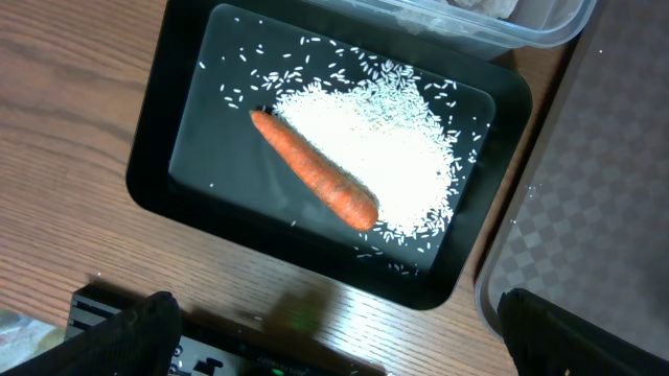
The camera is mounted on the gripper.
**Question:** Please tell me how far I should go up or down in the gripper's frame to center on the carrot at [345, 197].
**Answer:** It's 2 in down in the gripper's frame.

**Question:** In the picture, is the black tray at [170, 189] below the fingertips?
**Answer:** No.

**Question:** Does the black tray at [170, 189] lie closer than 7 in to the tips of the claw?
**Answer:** no

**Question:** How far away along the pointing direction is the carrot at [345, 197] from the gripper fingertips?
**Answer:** Close to 7 in.

